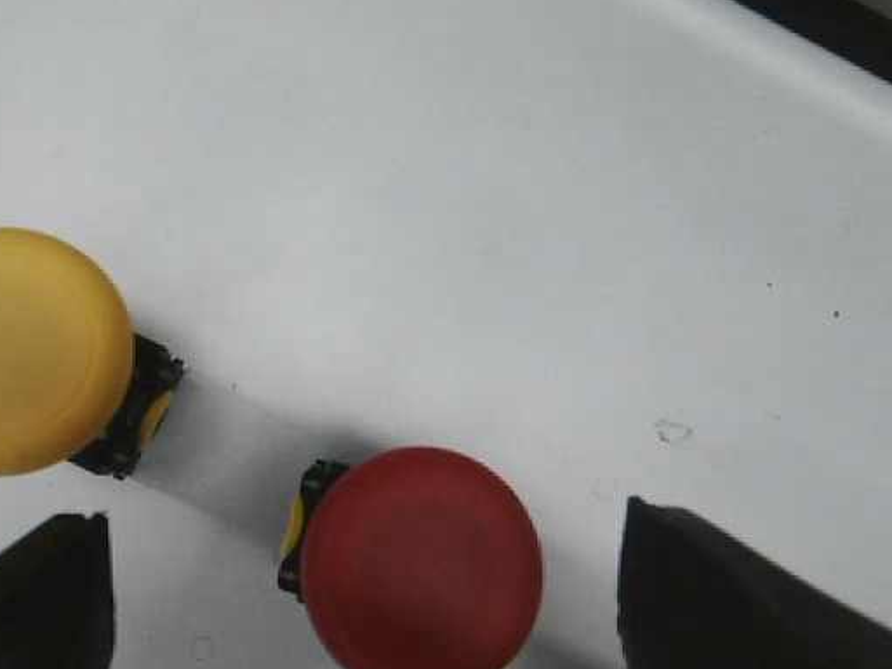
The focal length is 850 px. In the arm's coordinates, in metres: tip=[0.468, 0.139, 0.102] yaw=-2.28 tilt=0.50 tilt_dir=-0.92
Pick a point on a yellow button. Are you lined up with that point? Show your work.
Yellow button: pixel (2, 348)
Where the gripper would land: (347, 600)
Gap right in the image ~ -0.053 m
Gap up in the image ~ 0.037 m
Image right, in the arm's axes = (cos(yaw), sin(yaw)) = (cos(-2.28), sin(-2.28)) = (-0.651, -0.759)
Image up, in the arm's axes = (-sin(yaw), cos(yaw)) = (0.759, -0.651)
Move = gap right * image right + gap up * image up = -0.053 * (-0.651, -0.759) + 0.037 * (0.759, -0.651) = (0.063, 0.016) m
Target = tip + move = (0.468, 0.139) + (0.063, 0.016) = (0.531, 0.155) m
Length of the move = sqrt(0.063**2 + 0.016**2) = 0.065 m
Lined up (within 0.02 m)? 0.065 >= 0.02, so no
